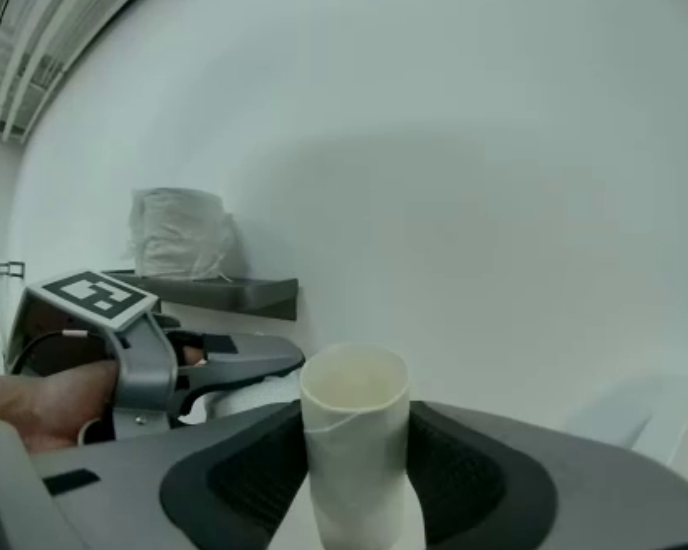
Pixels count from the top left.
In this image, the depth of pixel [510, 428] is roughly 3in.
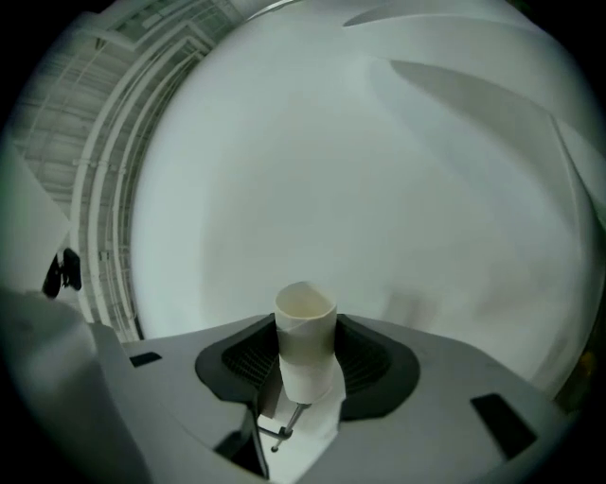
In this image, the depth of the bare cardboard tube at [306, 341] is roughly 3in.
